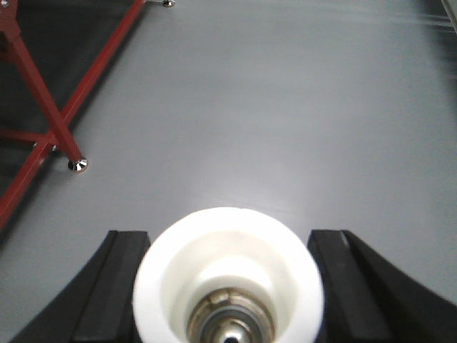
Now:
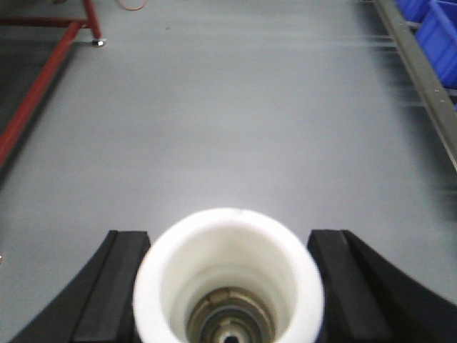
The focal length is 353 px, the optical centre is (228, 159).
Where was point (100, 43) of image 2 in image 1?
[170, 4]
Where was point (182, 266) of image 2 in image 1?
moved
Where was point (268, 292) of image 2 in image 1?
moved
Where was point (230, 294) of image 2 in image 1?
moved
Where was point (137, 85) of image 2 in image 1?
[199, 42]
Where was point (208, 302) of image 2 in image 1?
moved
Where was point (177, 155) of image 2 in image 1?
[231, 103]
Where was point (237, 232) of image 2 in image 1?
moved
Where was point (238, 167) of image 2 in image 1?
[287, 118]
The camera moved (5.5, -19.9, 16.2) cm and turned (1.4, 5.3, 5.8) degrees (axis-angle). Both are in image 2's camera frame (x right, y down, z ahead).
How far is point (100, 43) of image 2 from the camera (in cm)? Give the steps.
Same point in image 1: (170, 4)
Lens distortion: small
Corrected for the turn = (170, 4) rotated by (-1.4, -5.3, -5.8) degrees = (121, 19)
Parallax in y = 19 - 43 = -24 px
Pixels from centre = 19 - 159 = -140 px
Depth = (focal length · move down - pixels from centre · move ahead) / parallax = (353 · (-19.9) - (-140) · 16.2) / (-24) = (-7024.7 - (-2268)) / (-24) = -4756.7 / (-24) = 198.2 cm
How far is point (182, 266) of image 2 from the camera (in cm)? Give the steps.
Same point in image 1: it moved, so can't triangulate
Depth by eye ≈ 10.8 cm
